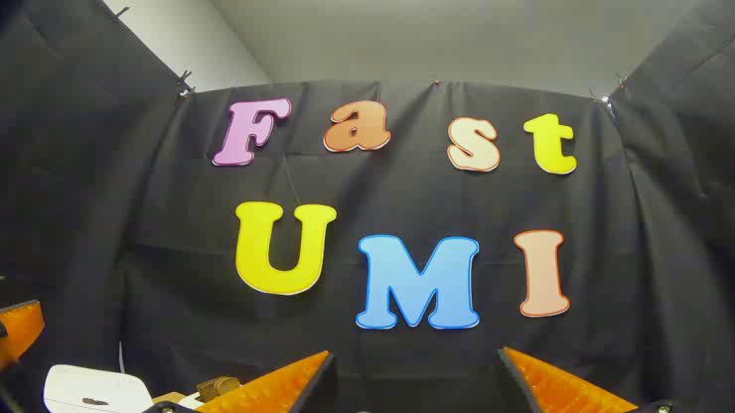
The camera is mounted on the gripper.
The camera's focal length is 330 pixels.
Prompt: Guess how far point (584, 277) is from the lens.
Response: 31.7 inches.

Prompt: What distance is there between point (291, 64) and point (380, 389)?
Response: 128.2 inches.

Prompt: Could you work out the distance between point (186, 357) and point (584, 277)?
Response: 52.7 inches.

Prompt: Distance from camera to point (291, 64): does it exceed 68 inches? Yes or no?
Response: Yes.

